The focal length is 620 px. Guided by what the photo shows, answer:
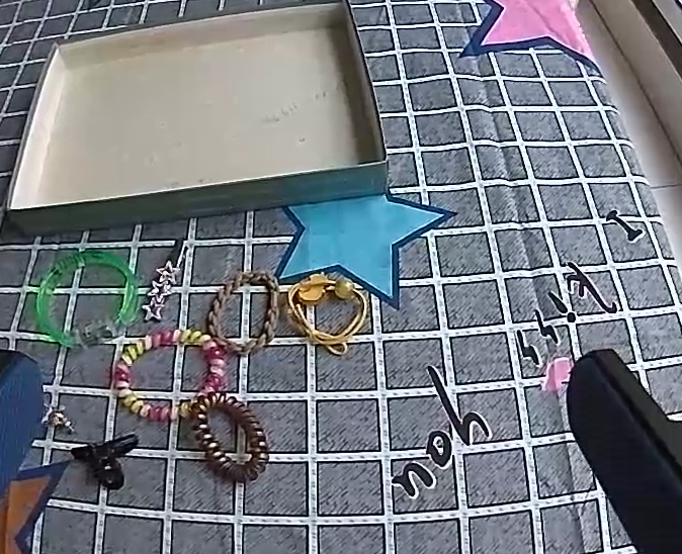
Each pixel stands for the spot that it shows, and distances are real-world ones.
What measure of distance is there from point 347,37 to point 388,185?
183 millimetres

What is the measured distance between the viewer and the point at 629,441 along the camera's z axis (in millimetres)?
89

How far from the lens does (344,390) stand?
1.263 ft

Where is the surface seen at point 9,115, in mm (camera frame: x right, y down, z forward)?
(-320, -148, 527)

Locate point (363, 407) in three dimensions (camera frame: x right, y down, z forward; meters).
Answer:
(0.014, 0.081, 0.378)

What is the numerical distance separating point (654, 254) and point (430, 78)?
0.794 ft

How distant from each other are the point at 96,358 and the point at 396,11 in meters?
0.42

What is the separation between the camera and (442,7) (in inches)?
22.44

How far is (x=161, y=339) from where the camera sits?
15.64 inches

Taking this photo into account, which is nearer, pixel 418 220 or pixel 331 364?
pixel 331 364

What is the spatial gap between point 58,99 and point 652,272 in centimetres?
53.0

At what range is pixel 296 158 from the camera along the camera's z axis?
0.48 metres

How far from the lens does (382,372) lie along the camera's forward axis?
39.0cm

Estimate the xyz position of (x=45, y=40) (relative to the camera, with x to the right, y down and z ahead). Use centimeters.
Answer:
(-32.0, -24.7, 58.2)

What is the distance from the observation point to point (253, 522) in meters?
0.34

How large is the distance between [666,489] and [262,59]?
0.53m

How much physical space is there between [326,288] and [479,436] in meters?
0.14

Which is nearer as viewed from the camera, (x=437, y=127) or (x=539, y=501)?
(x=539, y=501)

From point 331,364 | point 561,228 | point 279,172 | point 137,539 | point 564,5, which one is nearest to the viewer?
point 137,539

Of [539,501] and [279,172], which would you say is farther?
[279,172]

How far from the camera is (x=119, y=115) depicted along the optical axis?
1.673ft

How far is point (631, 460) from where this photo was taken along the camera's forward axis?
89 millimetres

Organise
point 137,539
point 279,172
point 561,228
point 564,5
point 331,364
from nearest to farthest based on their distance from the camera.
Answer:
1. point 137,539
2. point 331,364
3. point 561,228
4. point 279,172
5. point 564,5
